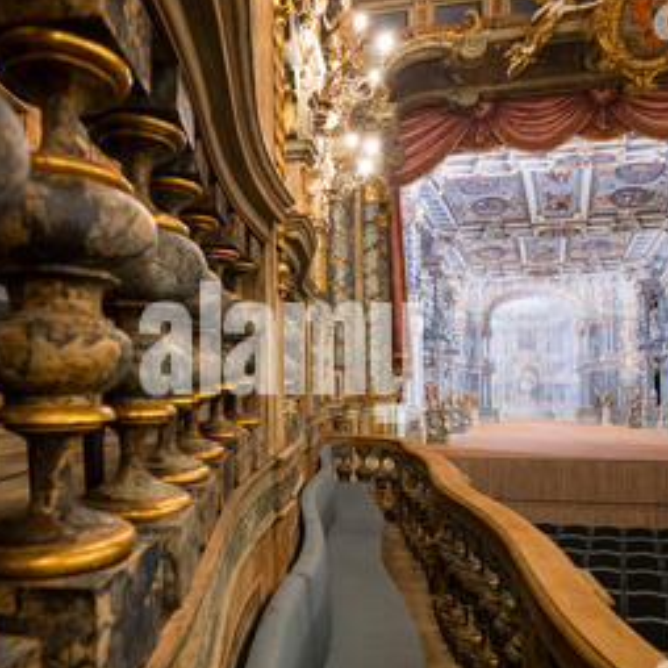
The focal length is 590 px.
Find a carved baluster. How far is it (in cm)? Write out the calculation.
Pixel: (59, 306)
Edge pixels: (48, 574), (64, 32)
Span in the image = √((64 − 48)² + (574 − 32)²) = 542 px
Real span ≈ 54.0 cm
Distance from the camera = focal length × real span / span in the image = 590 × 54.0 / 542 = 58.8 cm
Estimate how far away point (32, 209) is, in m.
0.558
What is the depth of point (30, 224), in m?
0.562
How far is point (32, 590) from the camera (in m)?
0.567
